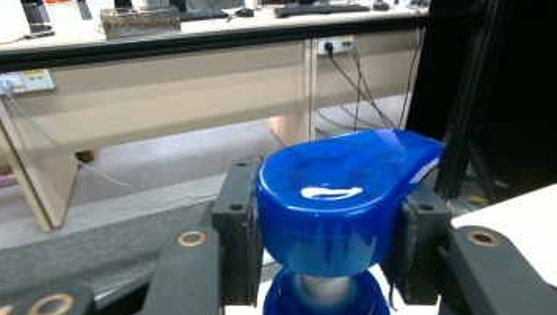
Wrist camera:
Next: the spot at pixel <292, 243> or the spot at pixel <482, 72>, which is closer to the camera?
spot at pixel <292, 243>

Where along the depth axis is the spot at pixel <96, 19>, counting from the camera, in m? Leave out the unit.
1.34

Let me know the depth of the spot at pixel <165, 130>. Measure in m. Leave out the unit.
1.43

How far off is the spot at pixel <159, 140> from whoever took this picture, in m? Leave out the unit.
2.14

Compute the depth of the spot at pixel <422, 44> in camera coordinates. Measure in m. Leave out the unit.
1.20

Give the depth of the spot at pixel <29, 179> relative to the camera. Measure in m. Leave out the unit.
1.33

